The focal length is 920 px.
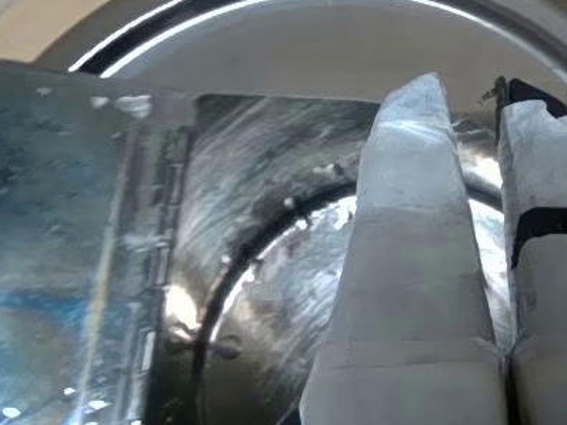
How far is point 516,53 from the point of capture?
0.26m

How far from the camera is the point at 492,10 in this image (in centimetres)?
26.9

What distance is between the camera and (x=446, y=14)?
27.2 centimetres

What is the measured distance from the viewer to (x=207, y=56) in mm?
286

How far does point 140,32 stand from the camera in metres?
0.29
